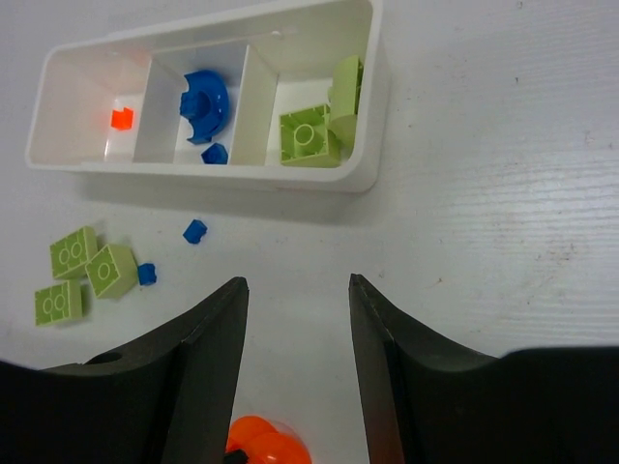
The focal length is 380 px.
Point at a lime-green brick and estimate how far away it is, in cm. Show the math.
Position in the image: (112, 270)
Edges: (103, 247), (121, 296)
Apparent span = sqrt((121 - 103)^2 + (296 - 247)^2) = 52 px
Physical span: about 4.1 cm
Depth = focal length * physical span / apparent span = 380 * 4.1 / 52 = 30.0 cm
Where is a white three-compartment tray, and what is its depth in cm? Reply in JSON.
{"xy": [276, 52], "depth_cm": 24.0}
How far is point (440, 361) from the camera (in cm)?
6.8
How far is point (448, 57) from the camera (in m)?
0.22
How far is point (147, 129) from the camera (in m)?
0.28
